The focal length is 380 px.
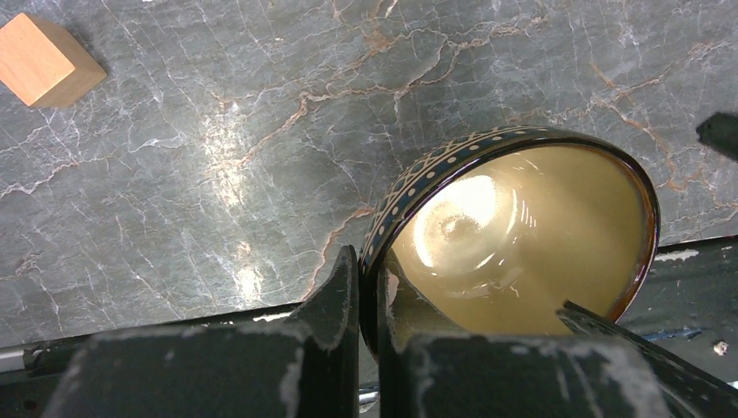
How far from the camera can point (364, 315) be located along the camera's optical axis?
90 millimetres

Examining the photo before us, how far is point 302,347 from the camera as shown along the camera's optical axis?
3.4cm

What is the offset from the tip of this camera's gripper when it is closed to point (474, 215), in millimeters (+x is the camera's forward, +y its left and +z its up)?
(25, -48, 16)

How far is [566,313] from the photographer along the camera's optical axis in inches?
6.18

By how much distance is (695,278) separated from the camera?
10.12 inches

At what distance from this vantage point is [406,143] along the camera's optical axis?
0.203m

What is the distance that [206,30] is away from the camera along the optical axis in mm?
174

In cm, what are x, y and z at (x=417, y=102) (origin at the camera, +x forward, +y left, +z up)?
(19.9, -2.3, 5.7)

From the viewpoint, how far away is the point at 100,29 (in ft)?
0.549

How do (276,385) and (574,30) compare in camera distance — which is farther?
(574,30)

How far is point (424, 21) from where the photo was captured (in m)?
0.190

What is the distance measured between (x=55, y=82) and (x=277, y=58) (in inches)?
3.54

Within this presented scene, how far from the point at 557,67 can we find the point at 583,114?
32mm

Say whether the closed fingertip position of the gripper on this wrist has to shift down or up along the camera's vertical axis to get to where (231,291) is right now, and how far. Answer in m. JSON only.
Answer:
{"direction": "down", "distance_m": 0.026}

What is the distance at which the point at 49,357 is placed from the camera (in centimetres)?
19.6

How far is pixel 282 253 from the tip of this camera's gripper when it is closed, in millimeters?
75

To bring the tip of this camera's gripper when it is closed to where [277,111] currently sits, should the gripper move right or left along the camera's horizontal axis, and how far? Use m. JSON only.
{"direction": "left", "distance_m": 0.047}

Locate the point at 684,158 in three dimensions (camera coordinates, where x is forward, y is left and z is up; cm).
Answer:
(23.4, -19.5, 3.2)

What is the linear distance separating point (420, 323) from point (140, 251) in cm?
17.4

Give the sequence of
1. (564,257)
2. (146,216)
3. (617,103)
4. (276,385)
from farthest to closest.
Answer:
(617,103) → (146,216) → (564,257) → (276,385)

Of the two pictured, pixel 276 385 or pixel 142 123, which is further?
pixel 142 123

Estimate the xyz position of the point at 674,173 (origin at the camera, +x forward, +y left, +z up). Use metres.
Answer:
(0.236, -0.190, 0.023)

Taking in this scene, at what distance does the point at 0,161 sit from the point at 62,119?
0.034 meters

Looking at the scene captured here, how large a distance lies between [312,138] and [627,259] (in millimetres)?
150

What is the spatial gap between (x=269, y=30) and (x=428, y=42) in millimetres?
79

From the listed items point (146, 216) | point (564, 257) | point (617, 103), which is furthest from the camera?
point (617, 103)

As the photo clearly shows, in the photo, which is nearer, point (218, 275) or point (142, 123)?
point (142, 123)
